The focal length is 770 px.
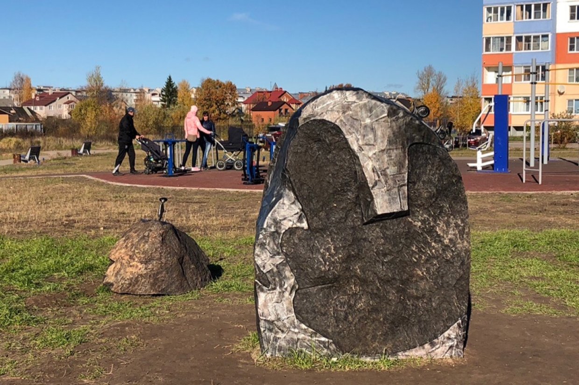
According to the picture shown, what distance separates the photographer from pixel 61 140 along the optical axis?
56.2 metres

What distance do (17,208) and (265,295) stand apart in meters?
10.6

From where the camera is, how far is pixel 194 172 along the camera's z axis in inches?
933

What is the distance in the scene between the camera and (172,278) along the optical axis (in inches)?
300

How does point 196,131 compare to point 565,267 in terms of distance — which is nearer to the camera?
point 565,267

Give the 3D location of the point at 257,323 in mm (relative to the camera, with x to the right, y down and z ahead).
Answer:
(-230, 955, 5629)

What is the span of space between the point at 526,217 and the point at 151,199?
7.51m

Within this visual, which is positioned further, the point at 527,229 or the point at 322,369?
the point at 527,229

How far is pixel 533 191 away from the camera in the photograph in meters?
17.1

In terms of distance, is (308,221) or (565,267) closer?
(308,221)

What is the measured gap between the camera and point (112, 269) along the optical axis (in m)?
7.82

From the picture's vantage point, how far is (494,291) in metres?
7.70

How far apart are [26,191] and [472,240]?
11760 mm

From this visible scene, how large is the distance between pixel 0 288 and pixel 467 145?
38.1 metres

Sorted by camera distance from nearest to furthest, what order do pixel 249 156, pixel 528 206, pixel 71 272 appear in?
pixel 71 272
pixel 528 206
pixel 249 156

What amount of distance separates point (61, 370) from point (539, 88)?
68.3 metres

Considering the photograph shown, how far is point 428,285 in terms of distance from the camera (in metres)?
5.55

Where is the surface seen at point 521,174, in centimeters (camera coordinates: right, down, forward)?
(660, -52, 2192)

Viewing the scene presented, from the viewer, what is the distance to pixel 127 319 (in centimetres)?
680

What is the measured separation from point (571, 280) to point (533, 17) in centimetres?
6737

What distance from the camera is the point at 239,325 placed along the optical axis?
6.57 m

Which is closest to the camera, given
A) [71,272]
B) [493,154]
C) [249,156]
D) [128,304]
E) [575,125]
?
[128,304]

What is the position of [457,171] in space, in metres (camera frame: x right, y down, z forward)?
(1.21, -0.15, 5.54)
